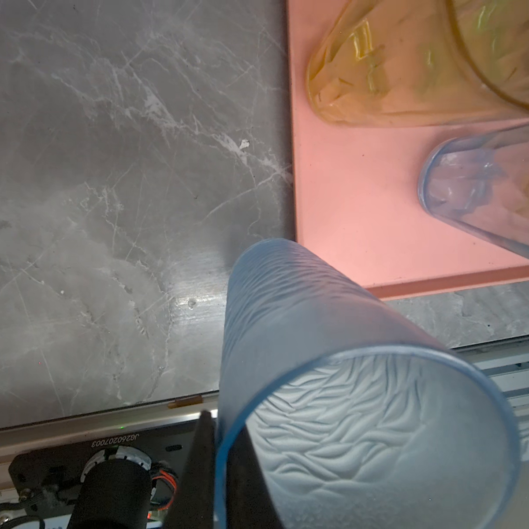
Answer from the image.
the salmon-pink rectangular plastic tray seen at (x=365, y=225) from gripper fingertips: 0.202 metres
